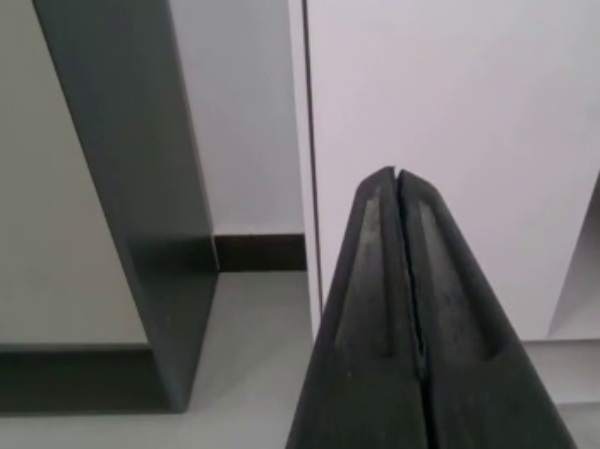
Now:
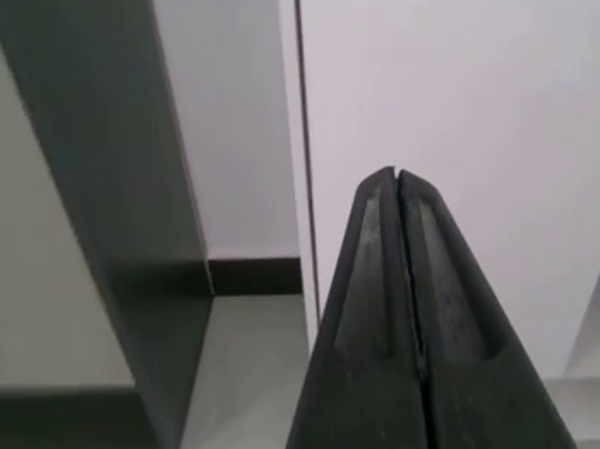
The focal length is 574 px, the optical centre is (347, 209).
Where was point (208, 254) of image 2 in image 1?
[214, 230]
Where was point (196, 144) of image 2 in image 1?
[204, 124]
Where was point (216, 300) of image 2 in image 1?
[222, 276]
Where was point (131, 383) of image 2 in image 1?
[143, 341]
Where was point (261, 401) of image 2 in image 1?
[264, 368]
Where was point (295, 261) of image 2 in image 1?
[299, 237]
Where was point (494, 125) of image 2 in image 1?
[477, 93]
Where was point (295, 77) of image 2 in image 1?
[297, 47]
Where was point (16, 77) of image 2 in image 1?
[47, 47]
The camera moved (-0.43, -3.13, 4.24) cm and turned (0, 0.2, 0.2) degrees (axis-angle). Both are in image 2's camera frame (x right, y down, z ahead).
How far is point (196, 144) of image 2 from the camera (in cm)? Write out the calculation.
Same point in image 1: (204, 124)
Lens distortion: small
Without the rotation = (204, 124) rotated by (0, -0.2, -0.2) degrees = (202, 124)
Disparity in y = 124 − 144 = -20 px
Pixels from centre = 124 − 209 = -85 px
Depth = (focal length × move down − pixels from centre × move ahead) / disparity = (574 × (-3.13) − (-85) × 4.24) / (-20) = (-1796.62 − (-360.4)) / (-20) = -1436.22 / (-20) = 71.8 cm
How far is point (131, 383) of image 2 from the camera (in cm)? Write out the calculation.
Same point in image 1: (143, 341)
Lens distortion: small
Without the rotation = (143, 341) rotated by (0, -0.2, -0.2) degrees = (141, 342)
Disparity in y = 342 − 383 = -41 px
Pixels from centre = 342 − 209 = 133 px
Depth = (focal length × move down − pixels from centre × move ahead) / disparity = (574 × (-3.13) − 133 × 4.24) / (-41) = (-1796.62 − 563.92) / (-41) = -2360.54 / (-41) = 57.6 cm
